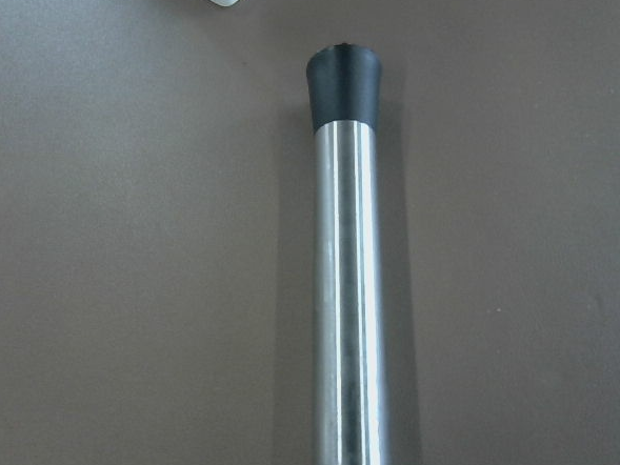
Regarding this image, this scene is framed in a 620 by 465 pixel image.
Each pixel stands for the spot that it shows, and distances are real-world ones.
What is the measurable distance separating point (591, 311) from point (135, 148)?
20.0 cm

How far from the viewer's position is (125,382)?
0.601 ft

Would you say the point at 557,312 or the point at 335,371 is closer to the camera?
the point at 335,371

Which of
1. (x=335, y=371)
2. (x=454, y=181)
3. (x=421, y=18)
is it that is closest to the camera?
(x=335, y=371)

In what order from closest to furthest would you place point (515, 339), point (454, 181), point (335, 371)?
1. point (335, 371)
2. point (515, 339)
3. point (454, 181)

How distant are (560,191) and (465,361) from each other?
0.080 m

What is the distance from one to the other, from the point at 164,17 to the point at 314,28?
0.080m

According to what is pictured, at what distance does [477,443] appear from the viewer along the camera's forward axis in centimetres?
16.2

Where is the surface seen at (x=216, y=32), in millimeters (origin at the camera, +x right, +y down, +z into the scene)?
(-48, -102, 251)

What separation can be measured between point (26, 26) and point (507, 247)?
0.270 metres

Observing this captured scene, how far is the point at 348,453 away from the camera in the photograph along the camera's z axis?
0.142 meters

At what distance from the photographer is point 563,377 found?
167 mm

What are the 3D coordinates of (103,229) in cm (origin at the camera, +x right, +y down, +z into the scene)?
(-8.8, -0.1, 21.1)

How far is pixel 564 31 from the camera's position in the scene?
228 millimetres

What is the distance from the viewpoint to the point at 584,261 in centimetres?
18.2

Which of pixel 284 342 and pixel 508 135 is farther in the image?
pixel 508 135

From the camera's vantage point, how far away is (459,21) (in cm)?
23.6

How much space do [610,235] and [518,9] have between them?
4.73 inches

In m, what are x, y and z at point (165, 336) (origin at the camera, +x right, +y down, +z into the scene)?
(-0.055, 0.040, 0.189)

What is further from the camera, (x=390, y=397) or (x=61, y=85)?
(x=61, y=85)

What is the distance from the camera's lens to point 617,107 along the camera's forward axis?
20.8 cm

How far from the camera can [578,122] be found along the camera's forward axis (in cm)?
20.7

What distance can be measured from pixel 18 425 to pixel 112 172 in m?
0.109
